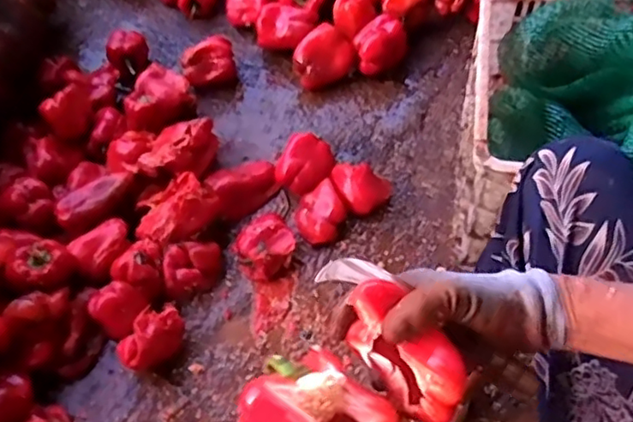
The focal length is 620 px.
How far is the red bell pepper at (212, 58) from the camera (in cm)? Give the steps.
Endpoints: (180, 62), (235, 62)
True span ≈ 10.8 cm
Span in pixels = 235 − 180 = 55 px
Distance from the camera = focal length × true span ÷ span in pixels = 620 × 10.8 ÷ 55 = 121.7 cm
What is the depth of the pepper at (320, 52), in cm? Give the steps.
Endpoints: (299, 81), (351, 42)
True span ≈ 12.2 cm
Span in pixels = √((351 − 299)² + (81 − 42)²) = 65 px
Distance from the camera = focal length × true span ÷ span in pixels = 620 × 12.2 ÷ 65 = 116.4 cm
